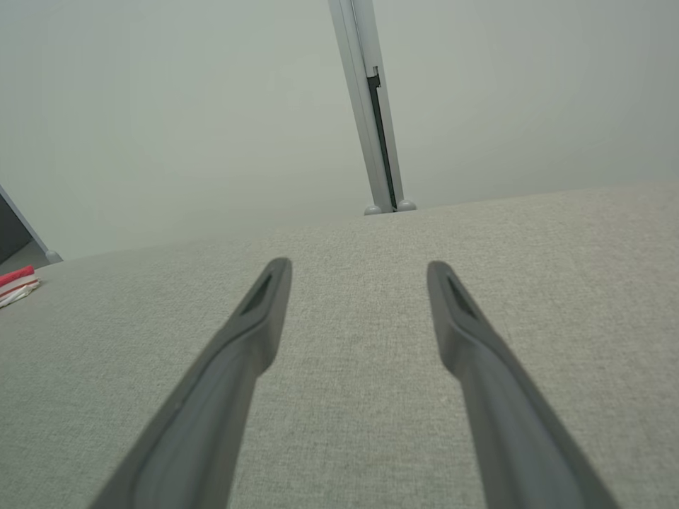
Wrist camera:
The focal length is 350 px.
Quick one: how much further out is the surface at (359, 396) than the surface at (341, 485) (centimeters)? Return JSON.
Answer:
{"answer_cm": 3.6}
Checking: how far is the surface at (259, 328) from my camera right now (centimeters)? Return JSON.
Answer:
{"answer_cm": 8.1}
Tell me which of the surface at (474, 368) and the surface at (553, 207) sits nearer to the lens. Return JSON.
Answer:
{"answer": "surface at (474, 368)"}
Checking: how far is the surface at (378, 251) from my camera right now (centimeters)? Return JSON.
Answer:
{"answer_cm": 33.6}
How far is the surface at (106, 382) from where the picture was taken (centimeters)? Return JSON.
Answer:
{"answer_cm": 27.4}
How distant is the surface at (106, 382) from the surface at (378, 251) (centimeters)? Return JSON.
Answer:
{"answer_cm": 24.7}
